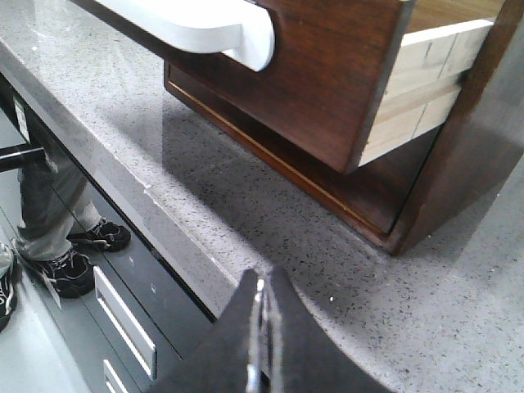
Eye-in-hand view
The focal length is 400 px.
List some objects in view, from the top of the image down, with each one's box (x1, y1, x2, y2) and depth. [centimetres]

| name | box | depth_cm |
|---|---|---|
| brown wooden drawer cabinet | [75, 0, 524, 253] | 19.6 |
| black sneaker | [0, 245, 17, 332] | 115.7 |

